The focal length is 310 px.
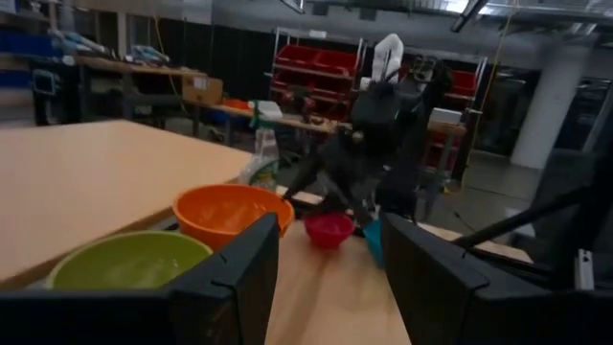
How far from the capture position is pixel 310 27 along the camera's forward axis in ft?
15.190

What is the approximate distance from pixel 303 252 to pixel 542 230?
122.4cm

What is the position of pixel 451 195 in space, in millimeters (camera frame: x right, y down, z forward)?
(1886, 270, 4078)

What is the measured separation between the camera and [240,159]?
107.9 cm

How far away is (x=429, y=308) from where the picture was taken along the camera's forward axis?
2.93 inches

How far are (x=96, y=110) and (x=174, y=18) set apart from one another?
1.997m

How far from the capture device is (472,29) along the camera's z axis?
14.652 feet

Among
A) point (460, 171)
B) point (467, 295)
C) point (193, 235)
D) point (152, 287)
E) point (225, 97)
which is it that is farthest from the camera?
point (460, 171)

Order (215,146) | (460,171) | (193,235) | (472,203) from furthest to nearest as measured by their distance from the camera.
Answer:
(460,171), (472,203), (215,146), (193,235)

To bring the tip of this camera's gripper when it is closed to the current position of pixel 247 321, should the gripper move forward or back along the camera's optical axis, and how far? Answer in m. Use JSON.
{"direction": "back", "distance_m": 0.044}

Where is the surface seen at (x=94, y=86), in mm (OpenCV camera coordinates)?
(-2450, -1015, 3506)

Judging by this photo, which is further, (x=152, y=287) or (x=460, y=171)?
(x=460, y=171)

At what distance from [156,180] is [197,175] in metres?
0.110

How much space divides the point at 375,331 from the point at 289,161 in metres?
3.658

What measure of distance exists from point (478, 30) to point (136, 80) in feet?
15.357

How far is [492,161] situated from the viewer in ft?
17.096

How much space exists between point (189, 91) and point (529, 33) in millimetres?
4861

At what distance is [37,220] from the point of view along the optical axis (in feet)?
1.721

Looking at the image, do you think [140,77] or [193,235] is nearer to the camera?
[193,235]

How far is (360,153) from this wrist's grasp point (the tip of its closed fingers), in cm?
34.8

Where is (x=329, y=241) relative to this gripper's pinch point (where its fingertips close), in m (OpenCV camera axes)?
(0.032, 0.120, 0.541)

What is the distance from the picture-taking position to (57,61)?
342.4cm

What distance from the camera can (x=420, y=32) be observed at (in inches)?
179.33

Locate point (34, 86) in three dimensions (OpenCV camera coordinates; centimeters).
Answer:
(-310.1, -100.2, 346.1)

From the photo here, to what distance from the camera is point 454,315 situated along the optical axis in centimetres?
6.5

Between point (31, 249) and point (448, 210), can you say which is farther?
point (448, 210)

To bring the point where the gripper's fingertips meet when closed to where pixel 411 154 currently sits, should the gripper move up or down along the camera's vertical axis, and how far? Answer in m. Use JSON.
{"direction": "up", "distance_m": 0.064}
